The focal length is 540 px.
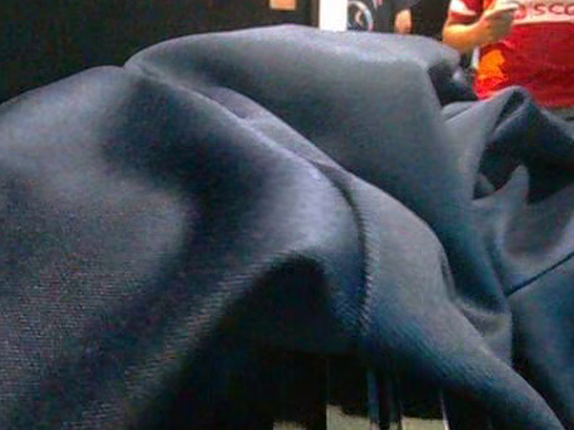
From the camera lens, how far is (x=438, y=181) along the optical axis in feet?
0.327

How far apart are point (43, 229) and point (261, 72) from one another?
0.055 m

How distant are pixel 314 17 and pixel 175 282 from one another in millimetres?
1004

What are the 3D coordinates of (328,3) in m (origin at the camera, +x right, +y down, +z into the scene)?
(0.078, -0.404, 1.023)

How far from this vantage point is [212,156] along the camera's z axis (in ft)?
0.272

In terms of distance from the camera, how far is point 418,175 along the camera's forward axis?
0.329 feet

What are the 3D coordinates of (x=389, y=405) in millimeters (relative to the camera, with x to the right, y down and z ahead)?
(13, 24, 69)

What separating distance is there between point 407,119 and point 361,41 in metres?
0.037

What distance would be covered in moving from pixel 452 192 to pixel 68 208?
6.6 centimetres

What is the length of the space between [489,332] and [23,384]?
7.1cm

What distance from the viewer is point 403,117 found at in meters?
0.103

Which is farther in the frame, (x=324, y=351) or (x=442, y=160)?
(x=442, y=160)

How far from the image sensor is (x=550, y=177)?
14.6 cm

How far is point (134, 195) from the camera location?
8.5 cm

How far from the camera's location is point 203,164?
83 millimetres

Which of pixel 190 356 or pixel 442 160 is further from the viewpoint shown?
pixel 442 160

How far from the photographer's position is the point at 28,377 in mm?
69

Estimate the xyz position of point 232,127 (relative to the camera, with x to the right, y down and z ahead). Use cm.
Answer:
(-0.9, -1.4, 8.6)

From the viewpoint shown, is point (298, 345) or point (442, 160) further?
point (442, 160)

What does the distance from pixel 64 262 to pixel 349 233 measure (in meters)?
0.041

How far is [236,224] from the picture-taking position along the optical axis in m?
0.072
